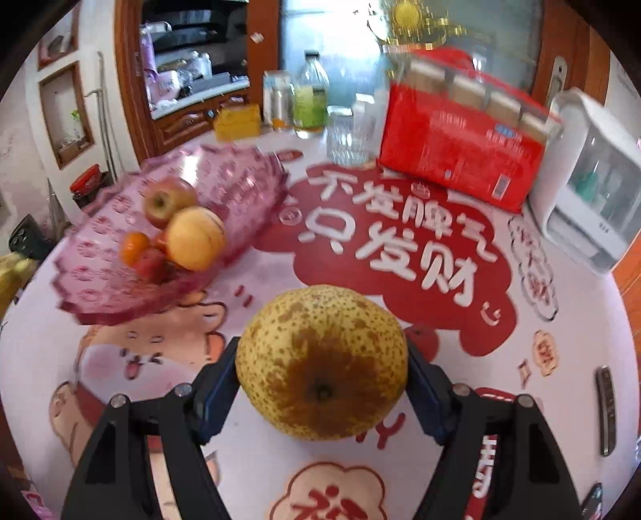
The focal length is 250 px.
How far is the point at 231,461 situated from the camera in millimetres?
124

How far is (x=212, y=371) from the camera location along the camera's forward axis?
0.083 meters

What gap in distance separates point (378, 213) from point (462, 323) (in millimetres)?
167

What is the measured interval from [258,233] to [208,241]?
0.159ft

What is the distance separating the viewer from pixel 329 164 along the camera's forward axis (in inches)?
14.91

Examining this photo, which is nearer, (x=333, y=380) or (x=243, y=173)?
(x=333, y=380)

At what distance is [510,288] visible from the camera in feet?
0.759

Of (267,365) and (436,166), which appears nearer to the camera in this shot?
(267,365)

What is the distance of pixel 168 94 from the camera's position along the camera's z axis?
838 mm

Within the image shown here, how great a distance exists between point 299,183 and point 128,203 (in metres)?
0.247

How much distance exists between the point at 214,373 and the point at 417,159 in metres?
0.388

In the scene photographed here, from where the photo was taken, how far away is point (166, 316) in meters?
0.191

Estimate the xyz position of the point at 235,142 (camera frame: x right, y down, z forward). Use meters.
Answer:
(-0.187, -0.289, 0.451)

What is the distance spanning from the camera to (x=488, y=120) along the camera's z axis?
0.241 meters

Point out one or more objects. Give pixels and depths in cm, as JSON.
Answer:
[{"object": "round speckled pear", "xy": [320, 364], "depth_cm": 7.3}]

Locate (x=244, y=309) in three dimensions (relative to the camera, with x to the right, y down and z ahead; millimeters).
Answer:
(-66, 29, 203)

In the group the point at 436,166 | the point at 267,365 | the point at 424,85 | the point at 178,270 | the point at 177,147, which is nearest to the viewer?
the point at 267,365

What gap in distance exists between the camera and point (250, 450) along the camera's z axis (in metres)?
0.131
